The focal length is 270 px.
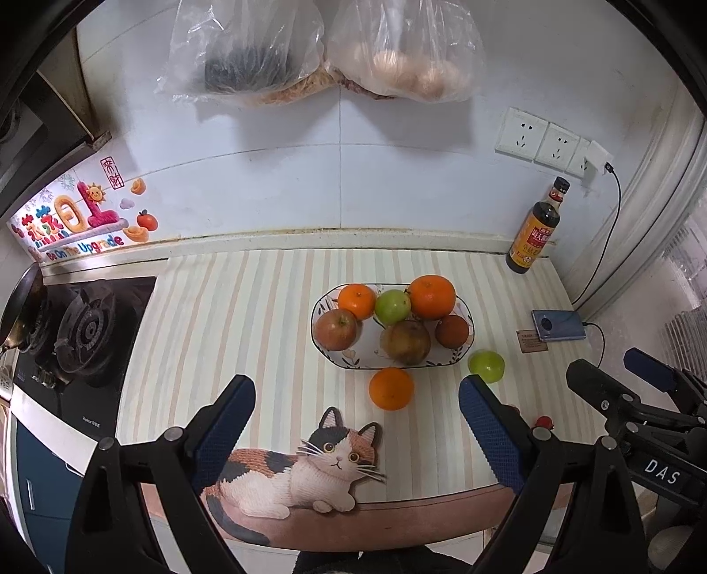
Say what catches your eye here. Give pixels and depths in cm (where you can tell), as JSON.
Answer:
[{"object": "loose orange", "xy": [391, 389], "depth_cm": 35.9}, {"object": "small red fruit", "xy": [542, 421], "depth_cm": 35.3}, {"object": "patterned oval plate", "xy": [325, 353], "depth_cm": 41.0}, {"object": "phone", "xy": [558, 326], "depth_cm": 47.0}, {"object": "gas stove", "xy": [84, 331]}, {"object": "soy sauce bottle", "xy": [536, 230], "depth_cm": 45.2}]

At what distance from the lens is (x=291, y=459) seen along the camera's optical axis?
34.3 cm

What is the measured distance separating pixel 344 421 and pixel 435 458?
151mm

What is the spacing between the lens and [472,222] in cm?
52.8

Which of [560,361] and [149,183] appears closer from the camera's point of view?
[149,183]

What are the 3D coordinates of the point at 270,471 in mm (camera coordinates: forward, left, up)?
(329, 126, -255)

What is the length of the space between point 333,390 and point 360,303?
14.5 centimetres

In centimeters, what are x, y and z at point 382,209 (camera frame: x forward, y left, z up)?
(50.4, -5.2, 17.5)

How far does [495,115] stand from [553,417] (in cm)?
53.7

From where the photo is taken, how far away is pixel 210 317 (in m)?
0.469

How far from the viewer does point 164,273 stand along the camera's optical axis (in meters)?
0.523

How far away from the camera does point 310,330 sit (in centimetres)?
46.5

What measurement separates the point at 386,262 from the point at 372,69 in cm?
38.7

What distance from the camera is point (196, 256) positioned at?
553mm

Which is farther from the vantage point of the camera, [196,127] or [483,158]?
[483,158]

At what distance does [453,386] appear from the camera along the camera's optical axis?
1.353ft

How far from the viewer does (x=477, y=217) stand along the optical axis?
51.4 cm

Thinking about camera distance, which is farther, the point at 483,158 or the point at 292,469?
the point at 483,158
